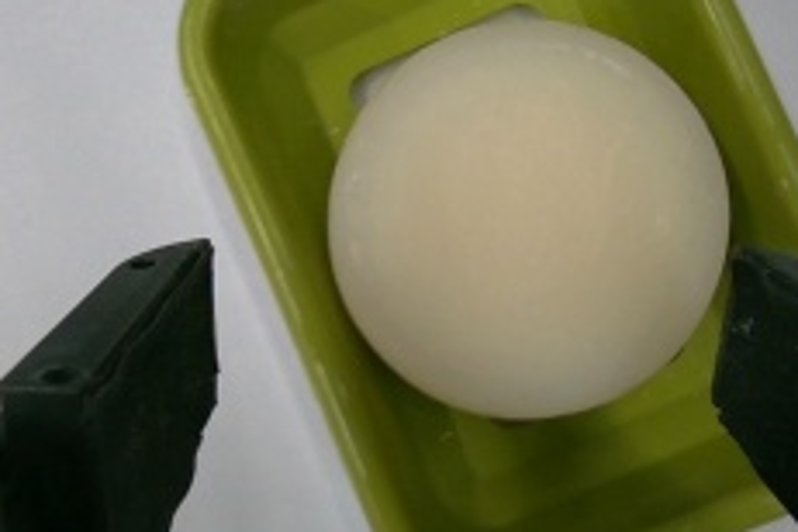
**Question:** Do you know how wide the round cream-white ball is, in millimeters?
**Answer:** 63 millimeters

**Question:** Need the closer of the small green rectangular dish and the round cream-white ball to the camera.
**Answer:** the round cream-white ball

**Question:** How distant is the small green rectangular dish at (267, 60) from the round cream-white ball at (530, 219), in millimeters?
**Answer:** 64 millimeters

